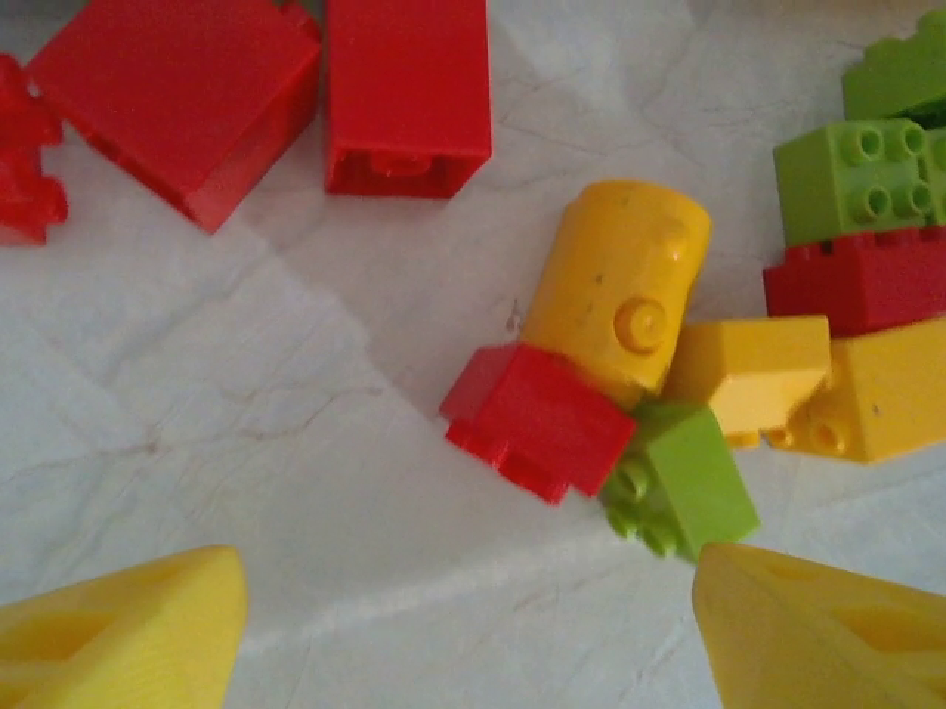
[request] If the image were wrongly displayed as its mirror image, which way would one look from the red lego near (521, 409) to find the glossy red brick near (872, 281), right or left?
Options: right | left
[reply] left
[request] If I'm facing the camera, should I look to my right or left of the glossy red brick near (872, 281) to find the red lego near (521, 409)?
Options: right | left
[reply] right
